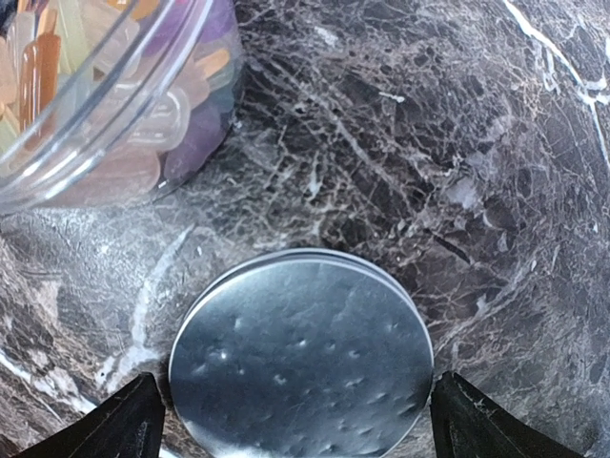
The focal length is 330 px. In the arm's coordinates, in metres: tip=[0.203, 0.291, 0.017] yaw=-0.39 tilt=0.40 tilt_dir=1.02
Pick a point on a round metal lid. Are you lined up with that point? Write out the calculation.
Round metal lid: pixel (301, 358)
Going straight down, the gripper lands at: (297, 395)
Error right in the image ~ 0.000 m
Error up in the image ~ 0.015 m
Image right, in the arm's axes = (cos(yaw), sin(yaw)) = (cos(-0.39), sin(-0.39)) = (0.925, -0.380)
Image up, in the arm's axes = (-sin(yaw), cos(yaw)) = (0.380, 0.925)
Move = error right * image right + error up * image up = 0.000 * (0.925, -0.380) + 0.015 * (0.380, 0.925) = (0.006, 0.014) m
Goal = tip + move = (0.203, 0.291) + (0.006, 0.014) = (0.209, 0.305) m
Length of the move = sqrt(0.006**2 + 0.014**2) = 0.015 m
Lined up (within 0.02 m)? 0.015 < 0.02, so yes
